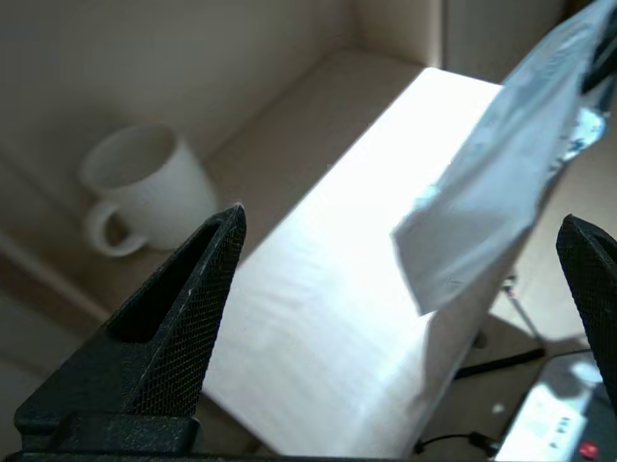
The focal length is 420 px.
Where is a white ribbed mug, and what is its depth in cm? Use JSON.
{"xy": [169, 193], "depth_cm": 37.3}
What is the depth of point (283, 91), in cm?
55.3
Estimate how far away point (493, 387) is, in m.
1.03
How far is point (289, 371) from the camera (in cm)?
33.3
